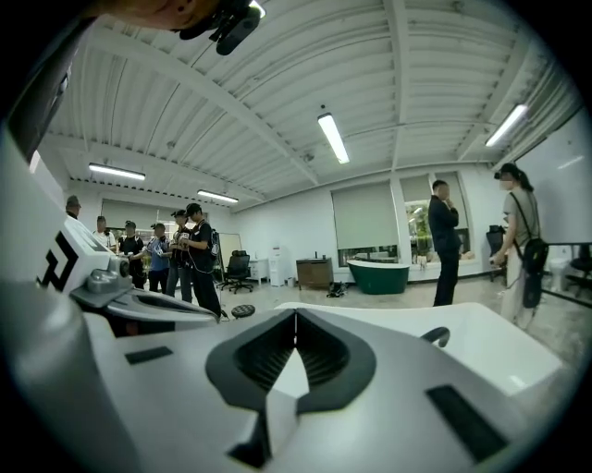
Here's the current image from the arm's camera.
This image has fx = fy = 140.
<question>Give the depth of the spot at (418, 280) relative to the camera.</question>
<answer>2.49 metres from the camera.</answer>
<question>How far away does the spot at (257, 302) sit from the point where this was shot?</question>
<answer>2.63 metres or so.</answer>
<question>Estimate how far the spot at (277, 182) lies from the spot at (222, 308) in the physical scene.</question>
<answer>They're about 3.26 metres apart.</answer>
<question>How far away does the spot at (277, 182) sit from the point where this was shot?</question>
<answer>Roughly 3.62 metres from the viewpoint.</answer>
